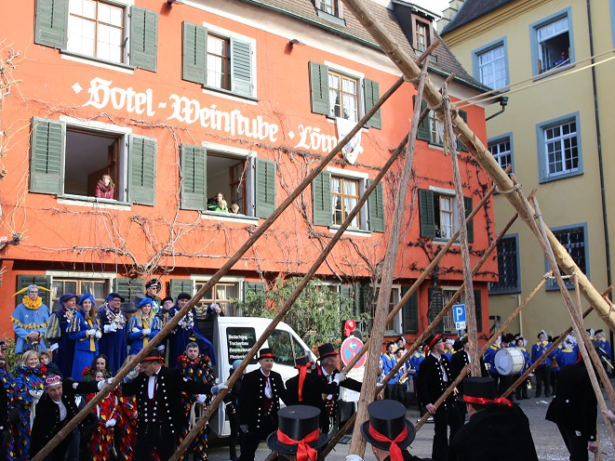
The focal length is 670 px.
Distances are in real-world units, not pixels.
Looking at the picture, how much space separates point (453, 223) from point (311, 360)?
15.0 metres

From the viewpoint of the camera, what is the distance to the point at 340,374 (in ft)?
28.9

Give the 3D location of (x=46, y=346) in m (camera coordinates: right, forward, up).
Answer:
(-3.85, 9.71, -1.71)

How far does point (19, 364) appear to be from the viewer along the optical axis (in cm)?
830

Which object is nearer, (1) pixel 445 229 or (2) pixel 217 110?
(2) pixel 217 110

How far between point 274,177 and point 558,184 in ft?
42.4

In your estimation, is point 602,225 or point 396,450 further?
point 602,225

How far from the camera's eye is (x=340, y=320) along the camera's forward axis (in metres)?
17.2

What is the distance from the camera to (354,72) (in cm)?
2087

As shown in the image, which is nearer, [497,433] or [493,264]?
[497,433]

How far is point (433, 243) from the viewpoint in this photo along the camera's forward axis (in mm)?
21925

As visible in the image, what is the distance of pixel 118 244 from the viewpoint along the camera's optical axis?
14659 mm

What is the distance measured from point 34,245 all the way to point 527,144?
65.6 ft

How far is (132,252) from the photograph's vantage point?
48.8ft

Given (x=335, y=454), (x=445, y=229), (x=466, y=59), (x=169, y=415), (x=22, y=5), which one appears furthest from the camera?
(x=466, y=59)

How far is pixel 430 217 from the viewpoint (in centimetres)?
2188

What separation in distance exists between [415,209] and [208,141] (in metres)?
7.75

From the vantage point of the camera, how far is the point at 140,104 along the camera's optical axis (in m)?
15.7

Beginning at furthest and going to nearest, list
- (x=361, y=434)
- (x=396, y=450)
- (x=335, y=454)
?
(x=335, y=454) > (x=361, y=434) > (x=396, y=450)

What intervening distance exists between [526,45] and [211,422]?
72.5 ft

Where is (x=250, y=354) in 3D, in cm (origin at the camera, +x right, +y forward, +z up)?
(-63, 733, -137)

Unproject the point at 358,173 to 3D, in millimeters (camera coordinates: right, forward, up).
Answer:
(1531, 20252, 1710)

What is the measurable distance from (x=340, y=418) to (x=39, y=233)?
24.8 ft
